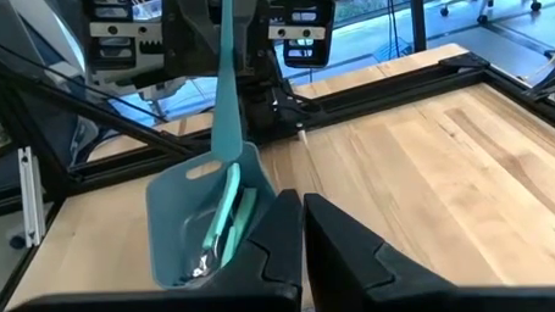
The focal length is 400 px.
With the point at <189, 196> as zero, what's the depth of the point at <354, 50>? Use cm.
254
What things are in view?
Blue-grey bin, teal-handled items, wooden table, black frame, robot gripper parts
I want to know how far the teal-handled utensil @ <226, 65> is from the camera. Use cm.
23
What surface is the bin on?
A light wooden tabletop
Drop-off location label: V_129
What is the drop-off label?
V_129
Would the point at <300, 211> be more than 7 cm from the camera in this shot?
yes
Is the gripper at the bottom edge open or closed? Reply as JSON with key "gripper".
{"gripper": "closed"}
distance from camera to the point at <354, 145>? Use cm.
58
